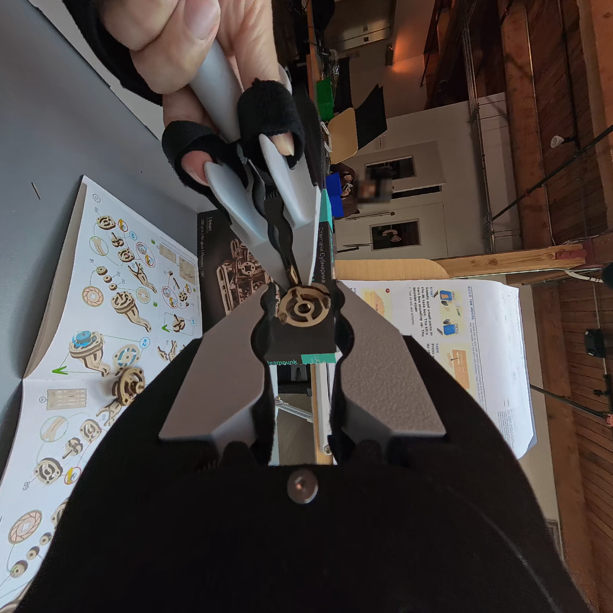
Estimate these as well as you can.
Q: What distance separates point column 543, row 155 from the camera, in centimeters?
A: approx. 345.3 cm
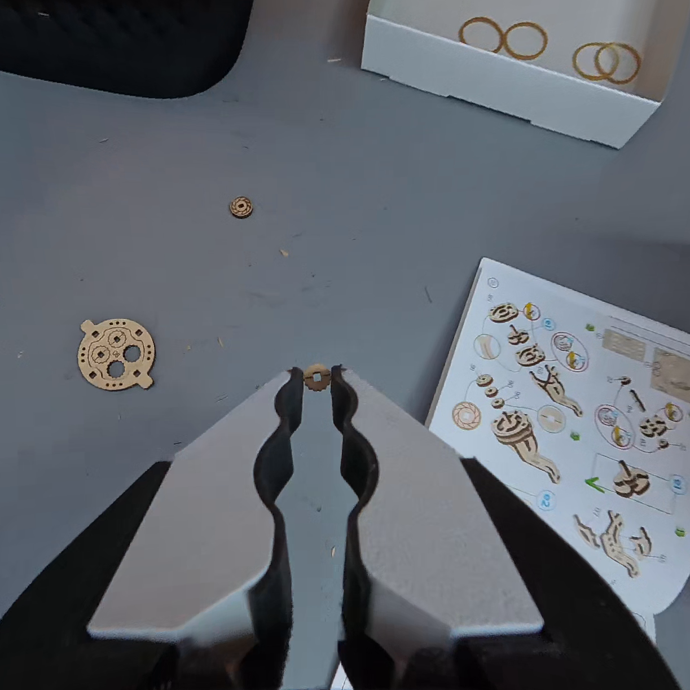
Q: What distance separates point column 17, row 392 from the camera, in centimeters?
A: approx. 23.5 cm
